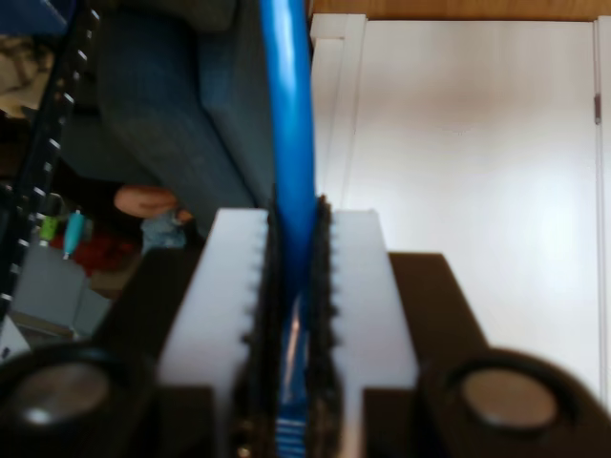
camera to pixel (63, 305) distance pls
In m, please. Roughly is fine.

3.8 m

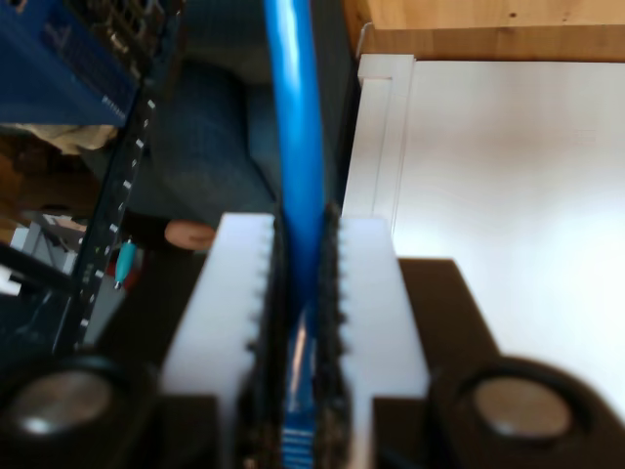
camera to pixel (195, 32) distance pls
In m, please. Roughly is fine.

1.2 m

